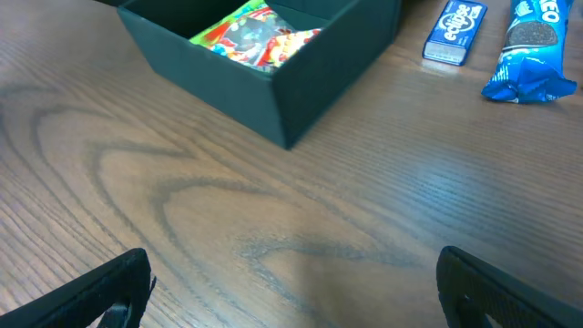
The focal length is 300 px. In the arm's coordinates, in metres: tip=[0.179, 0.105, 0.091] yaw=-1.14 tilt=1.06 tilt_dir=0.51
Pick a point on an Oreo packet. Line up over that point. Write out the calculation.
Oreo packet: at (526, 81)
Where the gripper would land: (313, 320)
Gap right in the image: about 0.173 m
Gap up in the image: about 0.156 m
Image right, in the arm's axes = (cos(yaw), sin(yaw)) = (cos(-1.14), sin(-1.14)) = (0.418, -0.909)
Image up, in the arm's axes = (-sin(yaw), cos(yaw)) = (0.909, 0.418)
Move = gap right * image right + gap up * image up = 0.173 * (0.418, -0.909) + 0.156 * (0.909, 0.418) = (0.214, -0.092) m
Goal = tip + move = (0.179, 0.105) + (0.214, -0.092) = (0.393, 0.013) m
Distance to move = sqrt(0.214^2 + (-0.092)^2) = 0.233 m
Lined up before moving (within 0.02 m)? 0.233 >= 0.02, so no
